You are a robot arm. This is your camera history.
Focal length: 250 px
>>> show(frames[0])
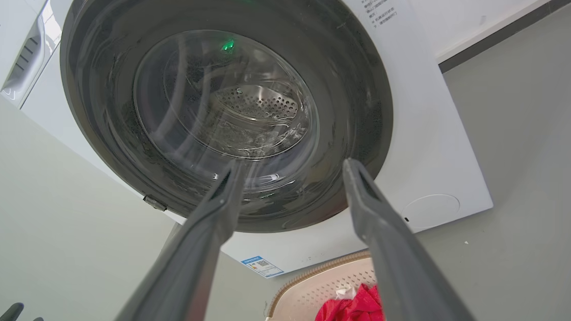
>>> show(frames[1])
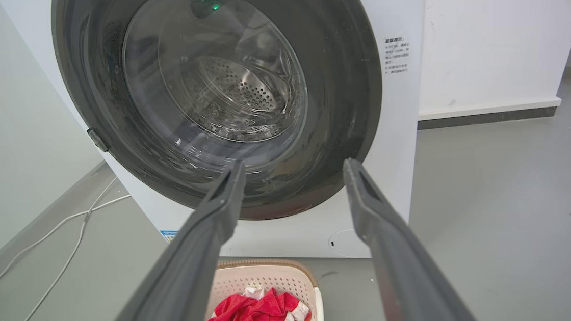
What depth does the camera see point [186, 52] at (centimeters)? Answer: 41.8
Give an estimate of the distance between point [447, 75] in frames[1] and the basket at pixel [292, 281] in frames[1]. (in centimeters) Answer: 86.7
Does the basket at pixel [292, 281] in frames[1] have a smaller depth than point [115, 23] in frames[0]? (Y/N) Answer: N
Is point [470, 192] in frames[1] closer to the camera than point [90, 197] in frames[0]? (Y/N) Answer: Y
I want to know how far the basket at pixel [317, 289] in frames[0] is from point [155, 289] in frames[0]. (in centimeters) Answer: 58.4
